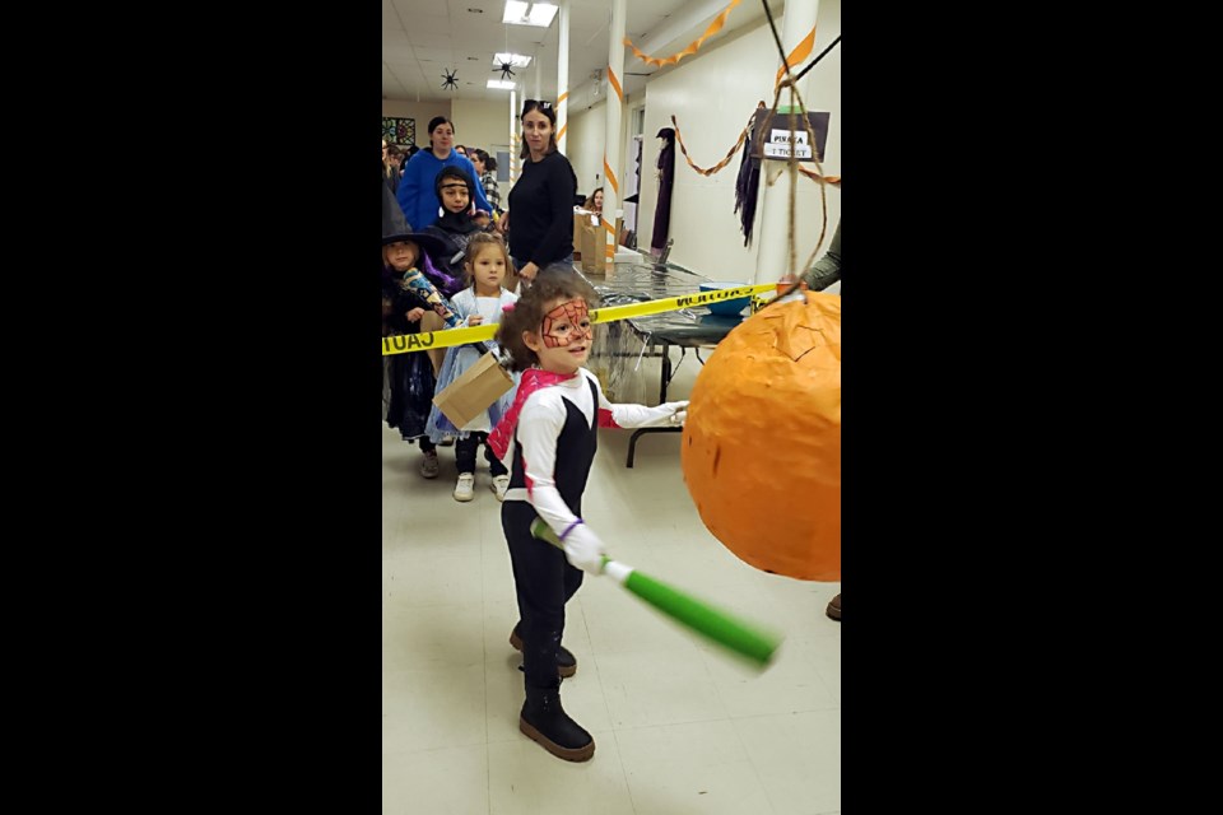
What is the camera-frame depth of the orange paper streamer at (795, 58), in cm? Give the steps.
Opposite edges: (814, 25), (776, 84)
Actual size across the view ≈ 32.1 cm
Size in pixels = √((814 − 776)² + (84 − 25)²) = 70 px
Focal length ≈ 820 px
Distance = focal length × actual size ÷ size in pixels = 820 × 32.1 ÷ 70 = 376.0 cm
